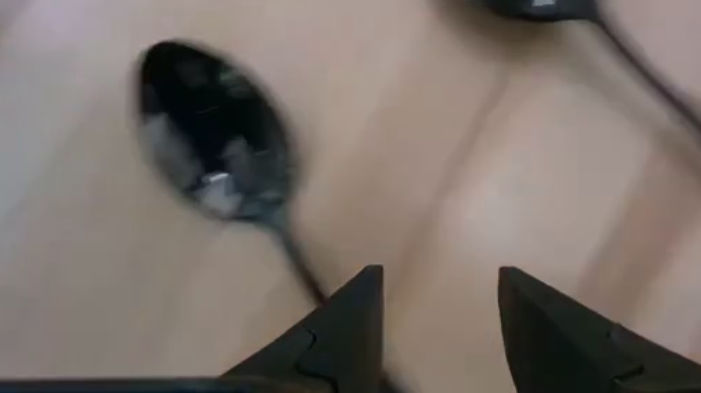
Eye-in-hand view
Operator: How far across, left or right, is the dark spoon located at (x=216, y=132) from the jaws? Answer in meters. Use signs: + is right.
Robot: -0.063
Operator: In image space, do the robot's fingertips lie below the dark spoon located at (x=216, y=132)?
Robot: Yes
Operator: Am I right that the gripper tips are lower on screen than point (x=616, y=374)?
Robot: No
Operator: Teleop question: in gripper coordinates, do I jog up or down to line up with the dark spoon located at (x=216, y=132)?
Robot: up
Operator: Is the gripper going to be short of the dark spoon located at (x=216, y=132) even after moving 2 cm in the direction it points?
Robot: Yes
